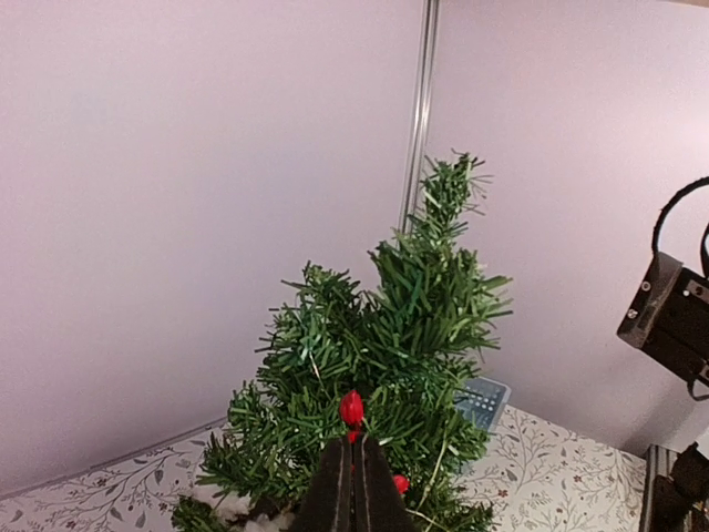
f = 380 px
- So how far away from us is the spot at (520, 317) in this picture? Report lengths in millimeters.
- 789 mm
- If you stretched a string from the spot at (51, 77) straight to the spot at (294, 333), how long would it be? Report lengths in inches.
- 17.3 in
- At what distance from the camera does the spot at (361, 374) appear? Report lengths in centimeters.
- 17.7 cm
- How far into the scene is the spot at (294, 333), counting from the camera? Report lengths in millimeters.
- 162 mm
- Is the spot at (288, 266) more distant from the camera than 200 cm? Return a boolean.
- False
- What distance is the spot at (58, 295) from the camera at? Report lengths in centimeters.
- 38.7 cm
